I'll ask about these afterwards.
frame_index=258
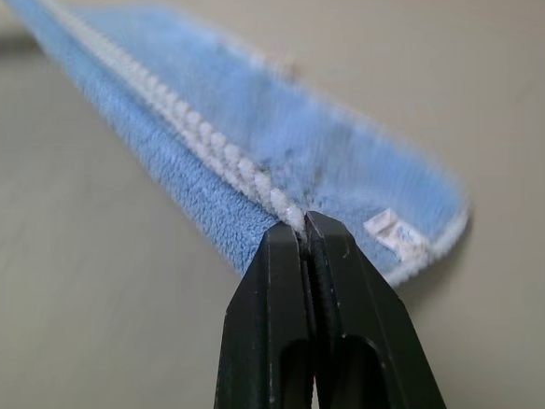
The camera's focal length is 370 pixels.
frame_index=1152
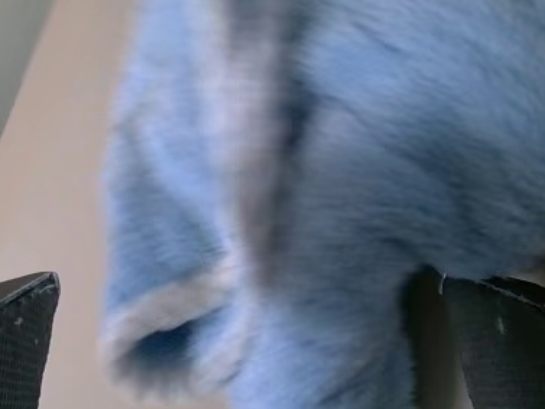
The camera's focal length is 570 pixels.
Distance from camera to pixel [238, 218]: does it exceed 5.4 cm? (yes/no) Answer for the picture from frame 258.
yes
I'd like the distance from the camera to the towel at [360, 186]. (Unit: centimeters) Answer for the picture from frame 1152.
I'd estimate 8.8 cm.
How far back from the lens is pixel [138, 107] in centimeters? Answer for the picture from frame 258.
Depth: 13.7 cm.
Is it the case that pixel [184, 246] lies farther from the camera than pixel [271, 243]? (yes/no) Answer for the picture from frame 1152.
yes
